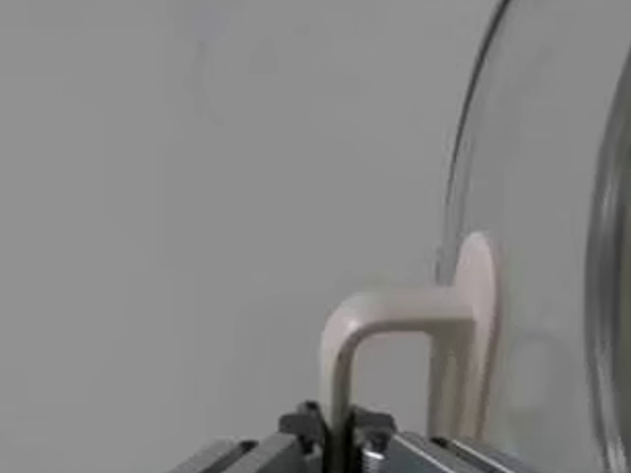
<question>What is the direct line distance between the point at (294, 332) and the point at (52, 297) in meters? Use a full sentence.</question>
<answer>The vector from the point at (294, 332) to the point at (52, 297) has a length of 0.20 m.</answer>
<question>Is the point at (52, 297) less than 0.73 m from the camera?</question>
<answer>Yes</answer>
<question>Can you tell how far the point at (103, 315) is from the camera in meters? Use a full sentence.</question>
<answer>In this image, the depth of the point at (103, 315) is roughly 0.55 m.</answer>
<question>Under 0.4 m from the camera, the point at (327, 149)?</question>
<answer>No</answer>
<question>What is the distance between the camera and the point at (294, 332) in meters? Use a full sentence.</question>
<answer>In camera coordinates, the point at (294, 332) has a depth of 0.54 m.</answer>
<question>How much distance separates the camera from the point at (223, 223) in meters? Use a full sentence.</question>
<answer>From the lens, the point at (223, 223) is about 0.54 m away.</answer>
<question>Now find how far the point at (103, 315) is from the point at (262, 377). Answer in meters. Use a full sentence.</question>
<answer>The real-world distance between the point at (262, 377) and the point at (103, 315) is approximately 0.14 m.</answer>
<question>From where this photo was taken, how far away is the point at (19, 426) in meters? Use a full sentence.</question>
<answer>The point at (19, 426) is at a depth of 0.56 m.</answer>
